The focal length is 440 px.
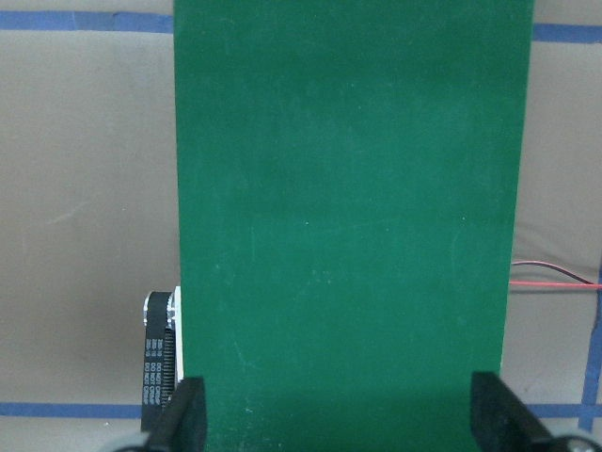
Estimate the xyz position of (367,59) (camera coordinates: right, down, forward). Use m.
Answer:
(0.027, -0.070, 0.185)

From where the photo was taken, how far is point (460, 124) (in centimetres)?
18.9

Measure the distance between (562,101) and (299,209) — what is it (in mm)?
180

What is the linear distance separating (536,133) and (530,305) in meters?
0.108

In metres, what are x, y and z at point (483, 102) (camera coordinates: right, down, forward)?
(0.077, -0.053, 0.187)

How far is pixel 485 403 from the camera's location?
0.133m

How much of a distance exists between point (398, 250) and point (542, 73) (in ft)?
0.495

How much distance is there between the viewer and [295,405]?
0.689 feet

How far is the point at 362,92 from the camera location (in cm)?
18.7

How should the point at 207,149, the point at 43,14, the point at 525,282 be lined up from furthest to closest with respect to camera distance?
1. the point at 525,282
2. the point at 43,14
3. the point at 207,149

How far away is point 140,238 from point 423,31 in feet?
0.634

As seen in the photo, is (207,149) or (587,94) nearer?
(207,149)

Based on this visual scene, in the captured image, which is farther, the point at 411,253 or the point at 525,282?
the point at 525,282

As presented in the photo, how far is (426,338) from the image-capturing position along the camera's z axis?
20.5 cm

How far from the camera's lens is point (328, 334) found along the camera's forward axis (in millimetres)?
204

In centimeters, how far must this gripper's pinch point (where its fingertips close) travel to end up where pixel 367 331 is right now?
4.9

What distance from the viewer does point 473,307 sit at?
0.202 metres

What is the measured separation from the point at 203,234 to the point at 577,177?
226 mm

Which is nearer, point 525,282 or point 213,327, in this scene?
point 213,327

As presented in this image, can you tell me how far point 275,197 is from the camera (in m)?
0.193

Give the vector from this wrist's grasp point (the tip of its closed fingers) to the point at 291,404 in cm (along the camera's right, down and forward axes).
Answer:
(-1.7, 2.8, 5.0)

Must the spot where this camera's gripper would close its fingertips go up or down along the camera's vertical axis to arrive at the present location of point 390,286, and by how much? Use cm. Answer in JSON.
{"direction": "up", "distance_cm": 3.0}

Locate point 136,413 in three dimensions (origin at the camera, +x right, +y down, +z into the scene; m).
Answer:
(-0.109, 0.123, 0.285)

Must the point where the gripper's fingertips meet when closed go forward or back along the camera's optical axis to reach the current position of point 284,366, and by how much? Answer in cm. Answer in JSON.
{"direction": "forward", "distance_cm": 4.6}

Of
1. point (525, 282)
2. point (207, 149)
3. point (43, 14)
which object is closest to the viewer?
point (207, 149)

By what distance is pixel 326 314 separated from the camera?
0.665 ft

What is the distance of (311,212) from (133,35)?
152mm
